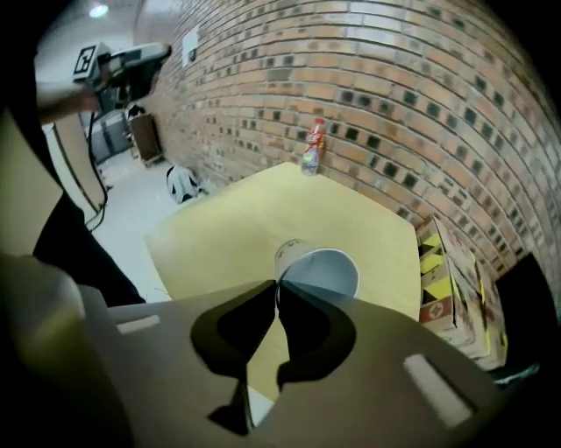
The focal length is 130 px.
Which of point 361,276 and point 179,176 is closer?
point 361,276

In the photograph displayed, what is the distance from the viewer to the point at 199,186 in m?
1.374

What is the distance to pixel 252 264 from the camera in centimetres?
21.5

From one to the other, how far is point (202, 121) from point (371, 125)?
41.52 inches

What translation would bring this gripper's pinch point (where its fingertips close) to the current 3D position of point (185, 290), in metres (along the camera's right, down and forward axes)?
(-0.140, 0.059, 0.058)

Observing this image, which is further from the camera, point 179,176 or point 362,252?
point 179,176

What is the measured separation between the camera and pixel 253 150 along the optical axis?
64.6 cm

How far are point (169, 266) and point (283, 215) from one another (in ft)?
0.834

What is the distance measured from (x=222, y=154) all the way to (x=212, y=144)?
0.441ft

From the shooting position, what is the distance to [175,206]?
125.1cm

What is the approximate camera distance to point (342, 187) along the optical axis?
45.1 centimetres

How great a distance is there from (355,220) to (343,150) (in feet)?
0.832

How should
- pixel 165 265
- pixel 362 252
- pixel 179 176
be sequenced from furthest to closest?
1. pixel 179 176
2. pixel 362 252
3. pixel 165 265

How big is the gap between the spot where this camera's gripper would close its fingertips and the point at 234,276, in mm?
118

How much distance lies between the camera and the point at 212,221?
0.269 metres

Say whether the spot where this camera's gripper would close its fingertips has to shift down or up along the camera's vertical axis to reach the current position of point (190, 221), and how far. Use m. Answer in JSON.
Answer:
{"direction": "up", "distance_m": 0.047}

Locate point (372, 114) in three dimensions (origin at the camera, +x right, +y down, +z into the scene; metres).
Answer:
(0.275, -0.315, 0.282)

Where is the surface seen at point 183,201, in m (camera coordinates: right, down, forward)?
(-1.094, -0.201, 1.298)

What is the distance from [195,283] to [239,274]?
0.074m

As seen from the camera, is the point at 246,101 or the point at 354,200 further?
the point at 246,101

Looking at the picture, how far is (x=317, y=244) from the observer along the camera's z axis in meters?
0.261

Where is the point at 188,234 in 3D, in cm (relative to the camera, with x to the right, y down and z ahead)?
(-18.8, 3.0, 23.7)

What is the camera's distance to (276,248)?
24.4cm

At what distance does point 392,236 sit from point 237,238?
401 millimetres

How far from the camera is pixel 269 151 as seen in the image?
59.3 centimetres

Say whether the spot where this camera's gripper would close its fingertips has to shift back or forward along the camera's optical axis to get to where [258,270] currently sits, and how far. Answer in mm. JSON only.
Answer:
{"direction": "forward", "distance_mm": 102}

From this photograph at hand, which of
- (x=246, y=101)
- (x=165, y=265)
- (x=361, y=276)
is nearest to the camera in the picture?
(x=165, y=265)
